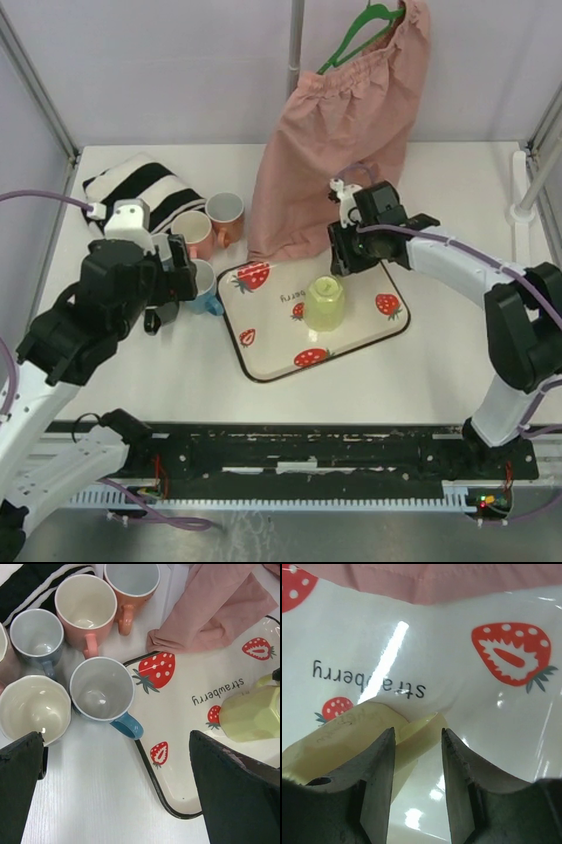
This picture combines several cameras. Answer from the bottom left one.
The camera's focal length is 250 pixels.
Q1. Is the mug near <263, 713> less than 700 millimetres away from the gripper tips or not?
A1. Yes.

Q2. Question for the scene: gripper goes 50 millimetres ahead in its facing direction — is the tray near <182, 765> still beyond it?
A2. Yes.

Q3. Before grasping the tray near <182, 765>, should you move the gripper right?
A3. Yes.

